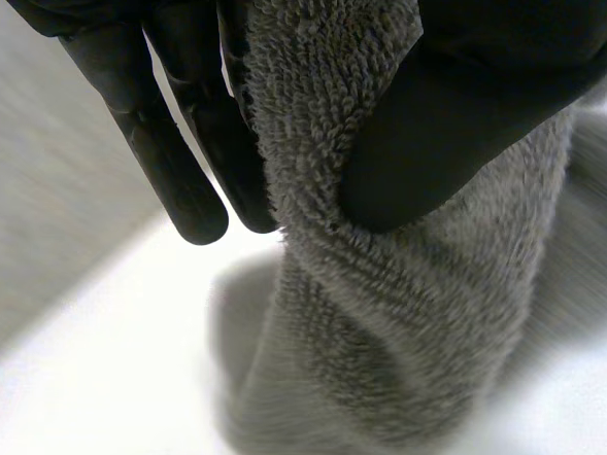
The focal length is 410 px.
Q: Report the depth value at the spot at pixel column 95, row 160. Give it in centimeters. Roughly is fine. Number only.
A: 54
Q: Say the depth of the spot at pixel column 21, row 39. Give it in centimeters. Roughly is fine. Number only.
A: 47
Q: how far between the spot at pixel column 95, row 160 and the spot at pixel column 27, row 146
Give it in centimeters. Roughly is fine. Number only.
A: 7
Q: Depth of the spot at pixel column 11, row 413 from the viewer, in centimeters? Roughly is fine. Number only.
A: 38
